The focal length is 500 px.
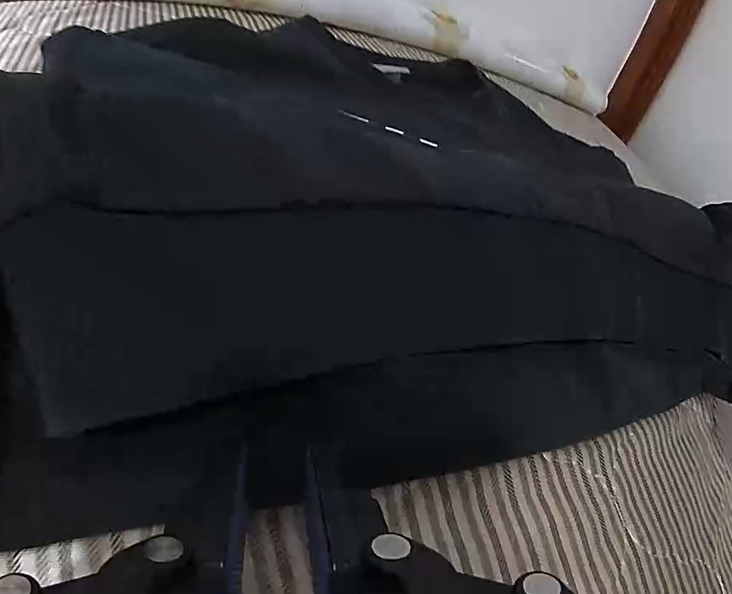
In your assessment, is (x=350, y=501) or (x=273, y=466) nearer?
(x=350, y=501)

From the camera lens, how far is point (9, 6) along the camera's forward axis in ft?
1.07

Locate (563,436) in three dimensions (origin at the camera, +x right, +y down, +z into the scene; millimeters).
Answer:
(87, 58, 198)

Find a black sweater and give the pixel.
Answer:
[297, 220]

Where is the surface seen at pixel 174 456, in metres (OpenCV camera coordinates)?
(-0.052, 0.044, 0.125)

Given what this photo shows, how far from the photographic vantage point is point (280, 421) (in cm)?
14.0

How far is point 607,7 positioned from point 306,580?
0.86 metres

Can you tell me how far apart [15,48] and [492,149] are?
37.8 cm

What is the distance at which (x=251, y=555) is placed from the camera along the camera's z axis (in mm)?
131

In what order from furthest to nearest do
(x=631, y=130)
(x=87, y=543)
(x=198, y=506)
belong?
(x=631, y=130), (x=87, y=543), (x=198, y=506)

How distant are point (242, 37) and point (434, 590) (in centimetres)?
36.3

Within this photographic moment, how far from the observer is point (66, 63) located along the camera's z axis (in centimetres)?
21.1

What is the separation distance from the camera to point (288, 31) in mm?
362

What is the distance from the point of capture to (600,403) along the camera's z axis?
0.697 feet

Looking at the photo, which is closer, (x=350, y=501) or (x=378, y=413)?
(x=350, y=501)

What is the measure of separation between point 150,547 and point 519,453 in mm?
155

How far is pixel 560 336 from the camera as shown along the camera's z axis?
20.6 cm

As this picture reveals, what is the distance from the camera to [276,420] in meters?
0.14
